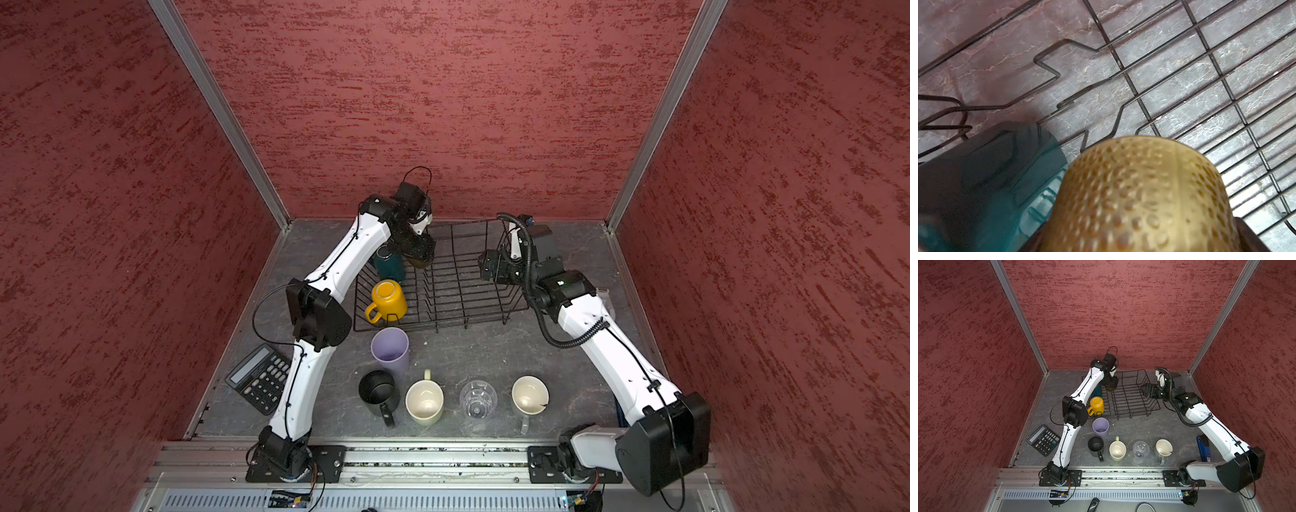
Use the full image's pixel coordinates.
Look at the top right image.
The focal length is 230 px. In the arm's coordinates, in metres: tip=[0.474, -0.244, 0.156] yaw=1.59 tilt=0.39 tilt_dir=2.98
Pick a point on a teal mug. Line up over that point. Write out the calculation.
Teal mug: pixel (959, 199)
Spot straight below the gripper: (1130, 142)
Offset right in the picture ≈ -0.083 m
Offset up in the picture ≈ 0.008 m (measured parallel to the ground, though from here the point appears below the landing spot)
Picture right, in the arm's axes = (cos(yaw), sin(yaw)) = (cos(1.59), sin(1.59)) = (-0.019, 1.000)
Picture up, in the arm's axes = (-sin(yaw), cos(yaw)) = (-1.000, -0.019)
Move = offset right × picture right + offset up × picture up = -0.083 × (-0.019, 1.000) + 0.008 × (-1.000, -0.019) = (-0.006, -0.083) m
New position = tip + move = (0.474, -0.244) + (-0.006, -0.083) = (0.468, -0.327) m
Distance to move = √((-0.006)² + (-0.083)²) = 0.083 m
Lined up already (within 0.02 m)? 0.083 ≥ 0.02, so no
